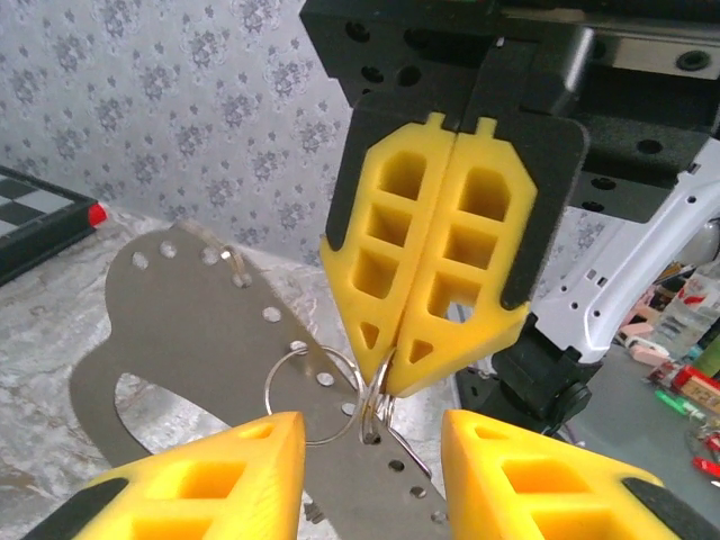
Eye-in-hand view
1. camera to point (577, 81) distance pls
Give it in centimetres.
9.0 cm from the camera.
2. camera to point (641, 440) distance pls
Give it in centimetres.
56.1 cm from the camera.
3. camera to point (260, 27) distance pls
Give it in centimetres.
57.9 cm from the camera.
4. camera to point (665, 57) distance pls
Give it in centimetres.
9.3 cm from the camera.
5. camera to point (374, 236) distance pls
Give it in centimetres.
10.8 cm from the camera.
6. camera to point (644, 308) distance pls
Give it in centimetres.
79.5 cm from the camera.
